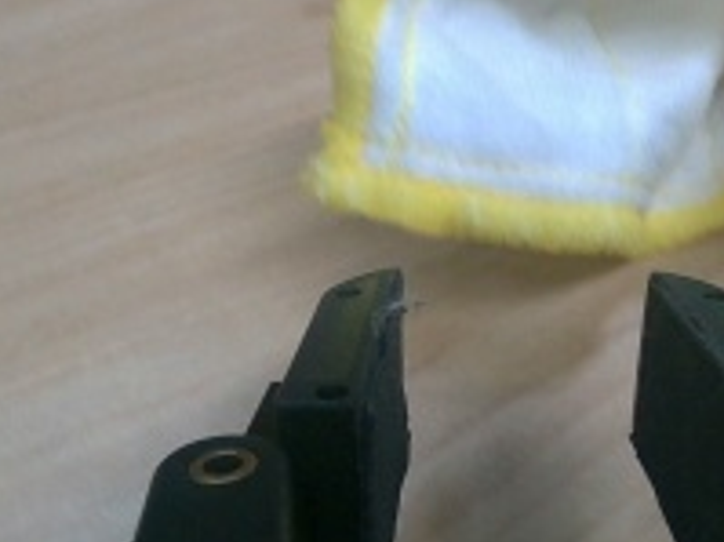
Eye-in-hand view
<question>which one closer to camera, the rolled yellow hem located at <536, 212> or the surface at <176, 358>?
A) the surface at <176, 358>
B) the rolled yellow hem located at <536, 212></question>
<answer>B</answer>
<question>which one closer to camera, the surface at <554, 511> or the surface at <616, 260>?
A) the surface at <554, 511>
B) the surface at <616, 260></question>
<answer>A</answer>
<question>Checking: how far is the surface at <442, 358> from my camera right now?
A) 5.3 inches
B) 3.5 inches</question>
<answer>A</answer>
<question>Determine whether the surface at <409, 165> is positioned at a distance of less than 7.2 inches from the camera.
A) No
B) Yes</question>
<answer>B</answer>
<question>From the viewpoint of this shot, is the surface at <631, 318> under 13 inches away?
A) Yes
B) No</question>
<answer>A</answer>
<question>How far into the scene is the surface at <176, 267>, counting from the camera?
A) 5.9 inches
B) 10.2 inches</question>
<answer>A</answer>
